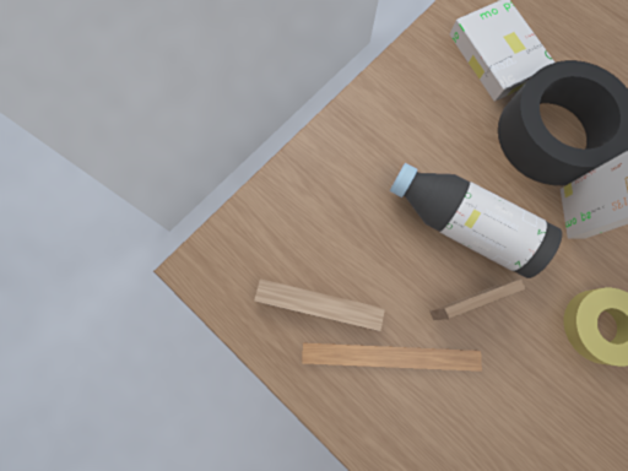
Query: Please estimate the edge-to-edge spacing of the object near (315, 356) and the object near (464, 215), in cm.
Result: 7.9
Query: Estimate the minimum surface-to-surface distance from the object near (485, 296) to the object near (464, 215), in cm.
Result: 1.2
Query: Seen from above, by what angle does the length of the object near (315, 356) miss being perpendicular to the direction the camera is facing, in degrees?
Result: 2
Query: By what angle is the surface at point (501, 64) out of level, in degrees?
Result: 0
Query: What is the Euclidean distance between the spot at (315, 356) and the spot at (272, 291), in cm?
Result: 7.1
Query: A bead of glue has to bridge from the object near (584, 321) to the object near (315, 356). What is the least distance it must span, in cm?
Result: 8.5
